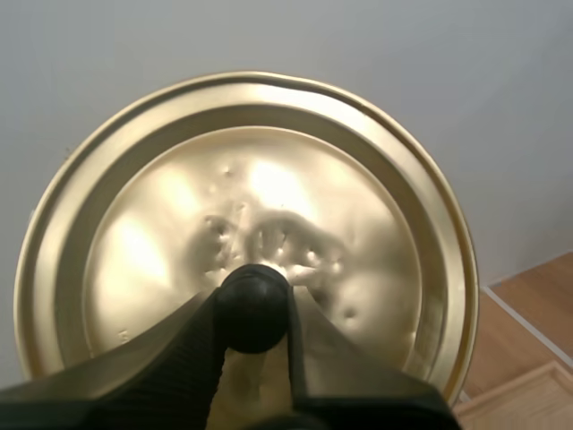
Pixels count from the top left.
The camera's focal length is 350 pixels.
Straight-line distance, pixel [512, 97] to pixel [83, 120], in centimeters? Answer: 41.7 centimeters
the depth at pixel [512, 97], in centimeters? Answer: 37.7 centimeters
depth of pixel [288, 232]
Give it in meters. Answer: 0.157 meters
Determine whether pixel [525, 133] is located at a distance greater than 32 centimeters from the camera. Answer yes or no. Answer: Yes
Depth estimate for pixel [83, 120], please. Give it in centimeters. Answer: 24.9 centimeters
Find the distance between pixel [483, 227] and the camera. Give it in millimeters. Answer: 504 millimeters
